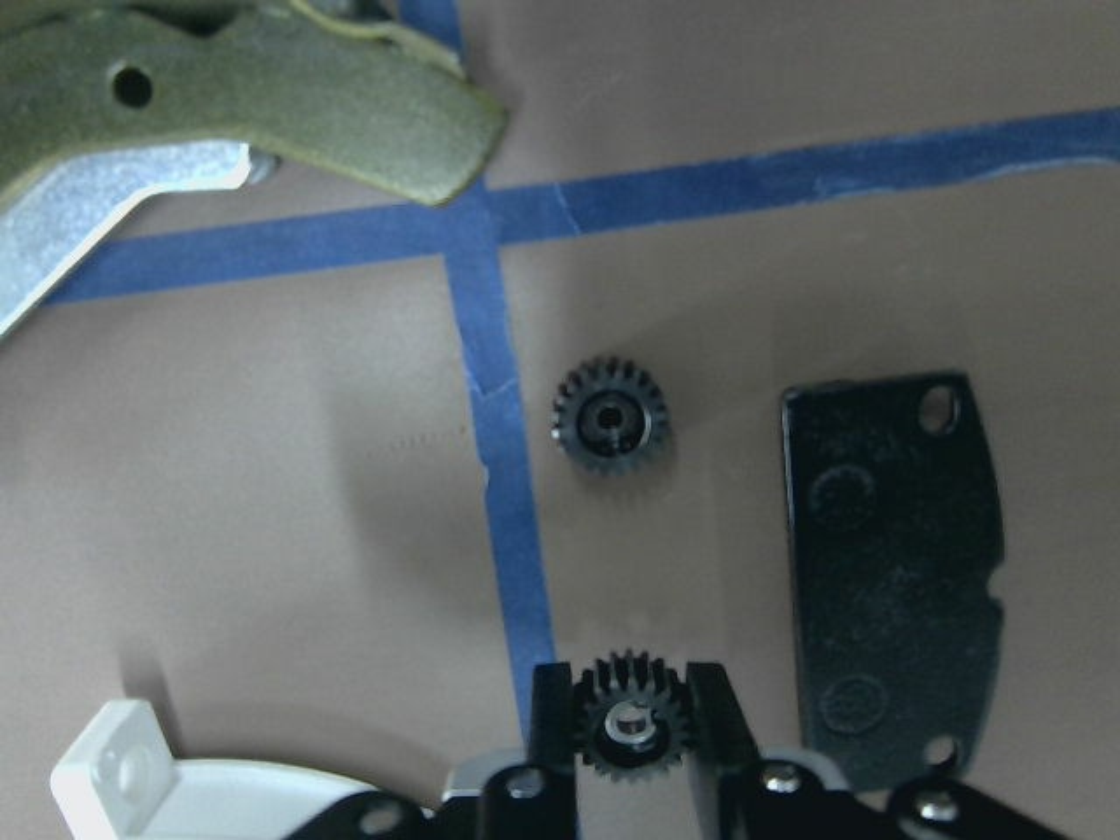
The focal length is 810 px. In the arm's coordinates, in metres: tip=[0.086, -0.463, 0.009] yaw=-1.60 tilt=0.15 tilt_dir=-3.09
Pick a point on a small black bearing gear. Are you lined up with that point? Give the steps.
Small black bearing gear: pixel (625, 741)
Spot straight below the gripper: (627, 713)
Offset right in the picture ≈ -0.002 m
Offset up in the picture ≈ 0.004 m
Picture right, in the arm's axes = (cos(yaw), sin(yaw)) = (cos(-1.60), sin(-1.60)) = (-0.029, -1.000)
Picture up, in the arm's axes = (-sin(yaw), cos(yaw)) = (1.000, -0.029)
Move = offset right × picture right + offset up × picture up = -0.002 × (-0.029, -1.000) + 0.004 × (1.000, -0.029) = (0.004, 0.002) m
New position = tip + move = (0.086, -0.463) + (0.004, 0.002) = (0.090, -0.461) m
Length of the move = √(0.004² + 0.002²) = 0.004 m
Lined up (within 0.02 m)? 0.004 < 0.02, so yes
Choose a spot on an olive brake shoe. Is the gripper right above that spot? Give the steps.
Olive brake shoe: pixel (265, 88)
Spot straight below the gripper: (627, 713)
Offset right in the picture ≈ -0.055 m
Offset up in the picture ≈ 0.114 m
Picture right, in the arm's axes = (cos(yaw), sin(yaw)) = (cos(-1.60), sin(-1.60)) = (-0.029, -1.000)
Picture up, in the arm's axes = (-sin(yaw), cos(yaw)) = (1.000, -0.029)
Move = offset right × picture right + offset up × picture up = -0.055 × (-0.029, -1.000) + 0.114 × (1.000, -0.029) = (0.116, 0.052) m
New position = tip + move = (0.086, -0.463) + (0.116, 0.052) = (0.202, -0.411) m
Length of the move = √(0.116² + 0.052²) = 0.127 m
Lined up (within 0.02 m)? 0.127 ≥ 0.02, so no
